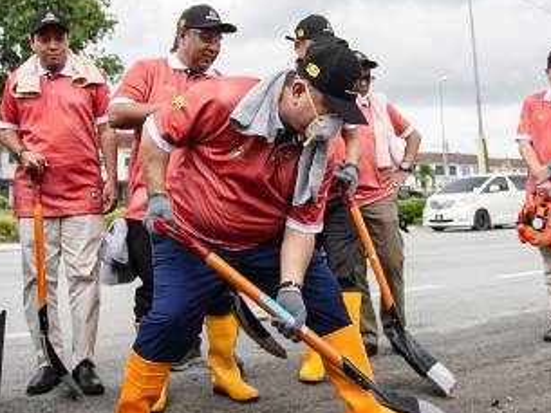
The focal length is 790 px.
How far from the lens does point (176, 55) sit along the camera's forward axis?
463cm

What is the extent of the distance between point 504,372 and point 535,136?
7.22 feet

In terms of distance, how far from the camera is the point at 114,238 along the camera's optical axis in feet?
13.1

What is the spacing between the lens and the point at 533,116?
6253mm

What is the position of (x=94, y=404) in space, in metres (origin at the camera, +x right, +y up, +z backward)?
(-0.93, -1.02, -4.00)

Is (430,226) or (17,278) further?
(430,226)

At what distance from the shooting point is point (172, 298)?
3.21 m

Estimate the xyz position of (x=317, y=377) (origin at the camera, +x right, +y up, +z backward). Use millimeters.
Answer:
(227, -961, -4498)

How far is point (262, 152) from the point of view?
10.7 ft

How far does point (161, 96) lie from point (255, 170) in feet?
4.71

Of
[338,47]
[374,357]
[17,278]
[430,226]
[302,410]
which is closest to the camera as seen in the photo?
[338,47]

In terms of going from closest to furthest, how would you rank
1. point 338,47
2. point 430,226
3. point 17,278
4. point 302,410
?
point 338,47 → point 302,410 → point 17,278 → point 430,226

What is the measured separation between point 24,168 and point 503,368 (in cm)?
305

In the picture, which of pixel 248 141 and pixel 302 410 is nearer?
pixel 248 141

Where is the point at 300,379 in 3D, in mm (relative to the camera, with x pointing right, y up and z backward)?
(138, -986, -4557)

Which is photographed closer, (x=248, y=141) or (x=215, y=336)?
(x=248, y=141)

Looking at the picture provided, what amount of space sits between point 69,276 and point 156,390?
1.57m

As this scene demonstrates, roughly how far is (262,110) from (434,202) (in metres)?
20.2

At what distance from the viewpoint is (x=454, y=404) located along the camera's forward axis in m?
4.06

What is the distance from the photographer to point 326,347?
10.9 ft

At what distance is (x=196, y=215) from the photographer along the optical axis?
3.37 metres

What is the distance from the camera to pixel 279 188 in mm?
3404

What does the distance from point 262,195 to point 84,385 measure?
1.65 meters
